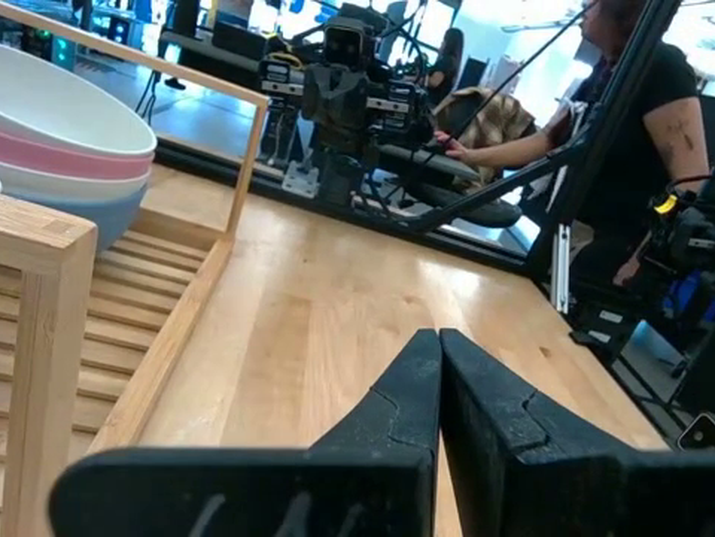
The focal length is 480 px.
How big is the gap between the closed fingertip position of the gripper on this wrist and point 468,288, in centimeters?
58.5

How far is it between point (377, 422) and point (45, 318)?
3.88 inches

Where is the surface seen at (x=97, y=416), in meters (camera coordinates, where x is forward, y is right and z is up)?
(0.276, -0.143, -0.082)

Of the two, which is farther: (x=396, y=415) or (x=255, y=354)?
(x=255, y=354)

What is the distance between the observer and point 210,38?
1.061m

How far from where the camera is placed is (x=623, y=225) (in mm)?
881

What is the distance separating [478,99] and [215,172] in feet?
4.409

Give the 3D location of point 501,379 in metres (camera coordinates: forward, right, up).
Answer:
(0.079, 0.024, -0.019)

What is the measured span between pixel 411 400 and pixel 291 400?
29.1cm

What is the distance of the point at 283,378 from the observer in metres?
0.368

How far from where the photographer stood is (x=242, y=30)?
1.059m

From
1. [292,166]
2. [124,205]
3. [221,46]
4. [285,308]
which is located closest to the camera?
[124,205]

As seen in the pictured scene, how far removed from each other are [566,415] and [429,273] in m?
0.612

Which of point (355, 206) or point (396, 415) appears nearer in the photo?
point (396, 415)

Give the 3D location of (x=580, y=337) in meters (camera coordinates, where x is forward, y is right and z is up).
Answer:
(0.632, 0.304, -0.094)

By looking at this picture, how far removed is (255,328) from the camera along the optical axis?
0.414 m

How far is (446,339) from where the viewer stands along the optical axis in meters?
0.102

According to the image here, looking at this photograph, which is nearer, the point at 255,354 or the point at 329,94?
the point at 255,354

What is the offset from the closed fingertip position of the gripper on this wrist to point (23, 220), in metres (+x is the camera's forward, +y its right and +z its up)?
(0.012, -0.098, 0.032)

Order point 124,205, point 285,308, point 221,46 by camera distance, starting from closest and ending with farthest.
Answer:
point 124,205 < point 285,308 < point 221,46

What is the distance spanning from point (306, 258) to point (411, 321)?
15.2cm

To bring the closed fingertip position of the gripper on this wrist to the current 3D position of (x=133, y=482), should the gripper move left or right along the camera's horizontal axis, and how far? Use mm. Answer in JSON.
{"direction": "left", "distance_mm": 34}

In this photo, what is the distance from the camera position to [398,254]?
27.72 inches

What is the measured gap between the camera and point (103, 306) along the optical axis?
369mm

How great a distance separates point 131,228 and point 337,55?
0.301 meters

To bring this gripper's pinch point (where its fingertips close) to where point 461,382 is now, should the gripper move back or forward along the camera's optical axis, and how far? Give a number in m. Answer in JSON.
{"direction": "back", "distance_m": 0.028}

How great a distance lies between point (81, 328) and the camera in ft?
0.461
